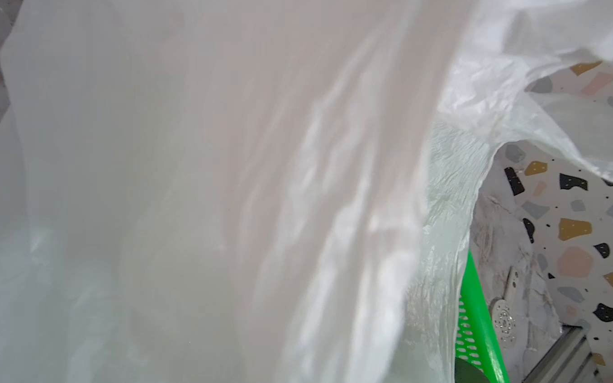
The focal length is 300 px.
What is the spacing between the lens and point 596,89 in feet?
1.806

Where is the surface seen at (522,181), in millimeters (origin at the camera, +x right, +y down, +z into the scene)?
(452, -21, 661)

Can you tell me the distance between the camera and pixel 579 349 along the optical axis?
0.596m

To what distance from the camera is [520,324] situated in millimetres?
531

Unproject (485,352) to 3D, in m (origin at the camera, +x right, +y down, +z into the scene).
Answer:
(0.172, 0.146, 0.309)

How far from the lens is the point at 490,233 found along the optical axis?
1.806 ft

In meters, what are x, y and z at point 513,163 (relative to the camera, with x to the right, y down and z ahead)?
(0.439, -0.057, 0.669)

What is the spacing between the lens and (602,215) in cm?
57.6

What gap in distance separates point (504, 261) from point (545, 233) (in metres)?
0.173

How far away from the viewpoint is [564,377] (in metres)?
0.550

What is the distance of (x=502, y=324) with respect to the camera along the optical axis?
0.502m

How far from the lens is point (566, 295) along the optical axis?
631mm

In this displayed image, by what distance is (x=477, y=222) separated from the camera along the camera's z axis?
539mm
